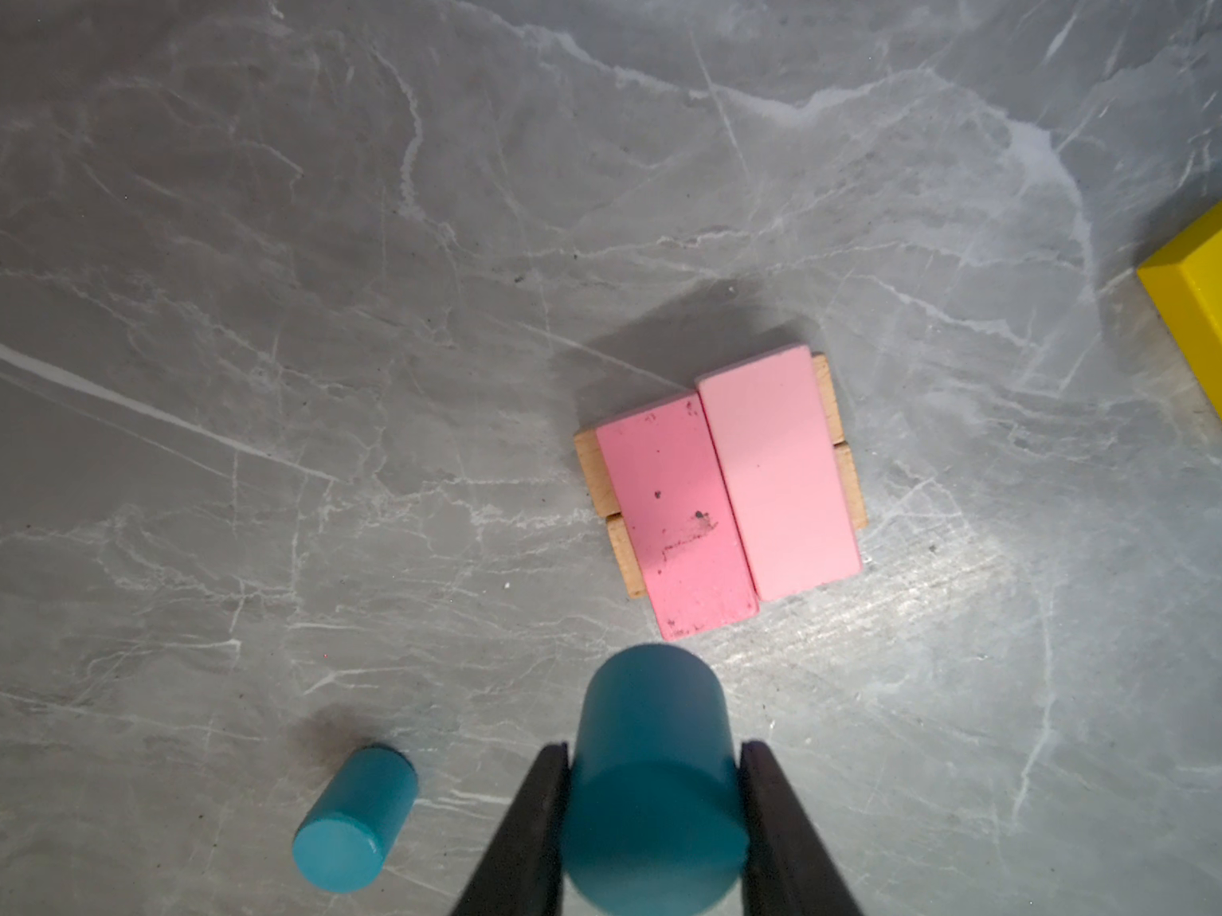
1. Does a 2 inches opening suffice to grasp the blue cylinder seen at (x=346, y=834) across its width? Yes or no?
yes
